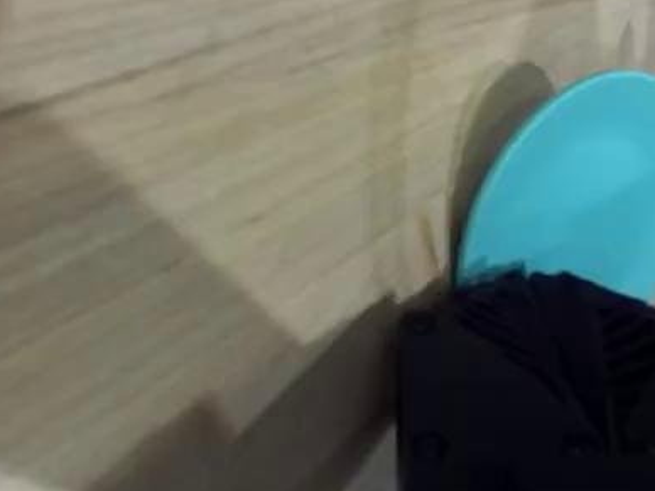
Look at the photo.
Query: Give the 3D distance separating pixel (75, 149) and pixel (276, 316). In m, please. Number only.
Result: 0.053
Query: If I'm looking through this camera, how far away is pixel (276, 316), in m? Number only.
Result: 0.129
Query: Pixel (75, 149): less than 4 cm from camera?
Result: No.
